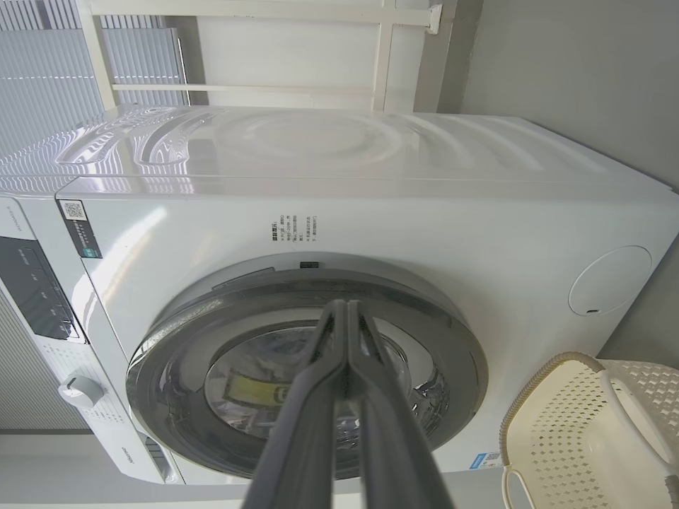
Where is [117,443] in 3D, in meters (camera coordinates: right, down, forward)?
(-0.335, 0.285, 0.502)

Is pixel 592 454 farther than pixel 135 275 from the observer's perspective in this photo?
Yes

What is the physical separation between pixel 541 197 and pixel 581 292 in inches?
6.41

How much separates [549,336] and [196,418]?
507mm

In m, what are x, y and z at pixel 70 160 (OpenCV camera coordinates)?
(-0.287, -0.100, 0.355)

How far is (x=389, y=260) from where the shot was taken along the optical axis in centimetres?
38.0

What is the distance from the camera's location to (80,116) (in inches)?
39.30

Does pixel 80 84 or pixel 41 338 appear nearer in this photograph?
pixel 41 338

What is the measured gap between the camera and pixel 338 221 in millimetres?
347

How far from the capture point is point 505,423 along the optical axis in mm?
548

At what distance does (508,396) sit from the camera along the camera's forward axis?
1.822 ft

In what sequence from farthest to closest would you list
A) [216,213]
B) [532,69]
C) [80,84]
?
[80,84]
[532,69]
[216,213]

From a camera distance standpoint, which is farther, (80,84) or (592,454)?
(80,84)

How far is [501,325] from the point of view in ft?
1.501

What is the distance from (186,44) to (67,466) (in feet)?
5.187

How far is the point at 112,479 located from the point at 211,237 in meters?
1.433

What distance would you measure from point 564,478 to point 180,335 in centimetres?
58.1

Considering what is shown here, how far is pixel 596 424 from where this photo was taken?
534mm

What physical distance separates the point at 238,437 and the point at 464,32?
1.043 meters

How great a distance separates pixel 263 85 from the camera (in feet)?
3.412

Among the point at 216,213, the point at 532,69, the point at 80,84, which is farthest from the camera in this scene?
the point at 80,84

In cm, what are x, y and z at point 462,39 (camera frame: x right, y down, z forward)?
(32.0, -56.1, 88.5)

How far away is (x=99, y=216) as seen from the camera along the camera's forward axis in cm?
31.0
